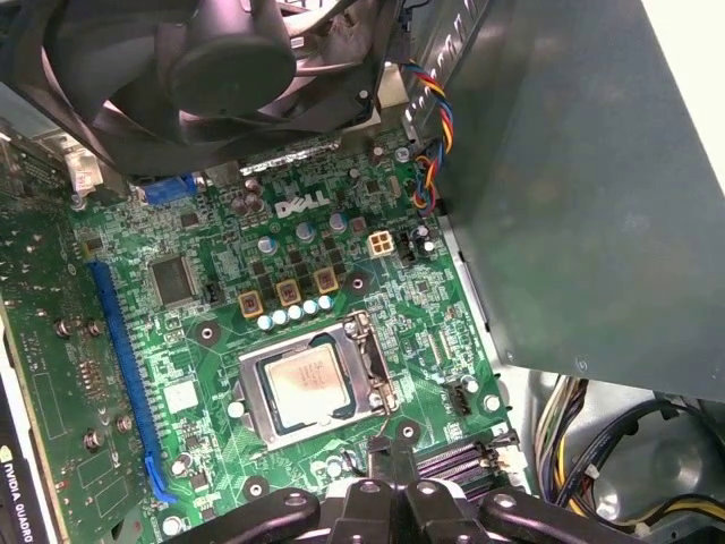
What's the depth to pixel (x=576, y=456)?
22 centimetres

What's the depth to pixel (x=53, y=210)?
18 centimetres

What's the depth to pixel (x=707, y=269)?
10 centimetres

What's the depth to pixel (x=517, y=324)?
20 centimetres

